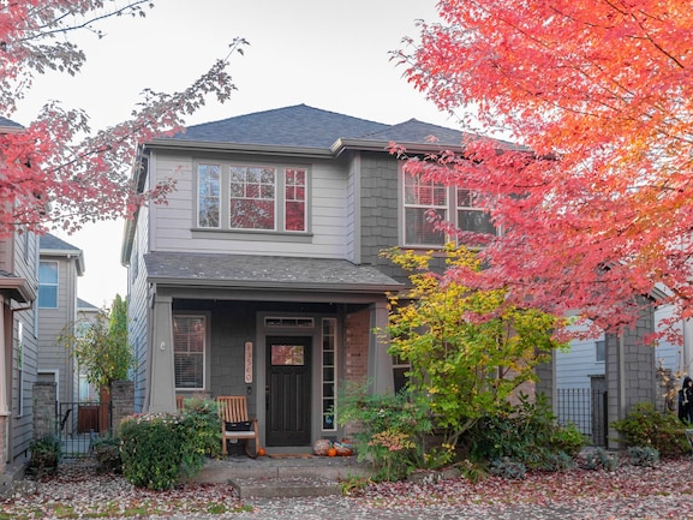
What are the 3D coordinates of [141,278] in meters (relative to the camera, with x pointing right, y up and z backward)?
(-4.46, -0.39, -18.30)

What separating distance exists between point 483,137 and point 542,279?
6.18 feet

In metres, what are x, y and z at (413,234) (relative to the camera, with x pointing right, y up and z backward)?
(1.24, 0.47, -15.59)

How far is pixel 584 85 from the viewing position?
26.9 ft

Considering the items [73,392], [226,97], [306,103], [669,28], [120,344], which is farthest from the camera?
[73,392]

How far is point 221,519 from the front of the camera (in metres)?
9.81

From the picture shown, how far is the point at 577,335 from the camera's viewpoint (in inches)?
454

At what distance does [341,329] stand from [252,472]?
394 cm

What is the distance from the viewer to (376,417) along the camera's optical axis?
12.6 meters

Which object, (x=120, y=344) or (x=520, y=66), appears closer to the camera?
(x=520, y=66)

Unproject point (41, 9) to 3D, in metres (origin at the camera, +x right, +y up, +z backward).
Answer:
(-2.85, 2.34, -7.86)

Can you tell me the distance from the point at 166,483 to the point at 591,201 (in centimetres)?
680

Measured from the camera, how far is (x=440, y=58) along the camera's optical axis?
9124mm

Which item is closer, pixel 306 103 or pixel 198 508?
pixel 198 508

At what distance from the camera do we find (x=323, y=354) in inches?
617

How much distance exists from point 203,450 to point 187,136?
614cm

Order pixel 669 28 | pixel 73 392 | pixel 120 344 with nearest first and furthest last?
pixel 669 28
pixel 120 344
pixel 73 392

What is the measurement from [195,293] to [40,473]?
3761 millimetres

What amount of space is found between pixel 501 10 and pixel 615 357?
32.1 feet

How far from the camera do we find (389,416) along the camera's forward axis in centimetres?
1268

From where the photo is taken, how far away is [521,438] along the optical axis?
13.7 metres

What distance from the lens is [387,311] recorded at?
13.9 meters
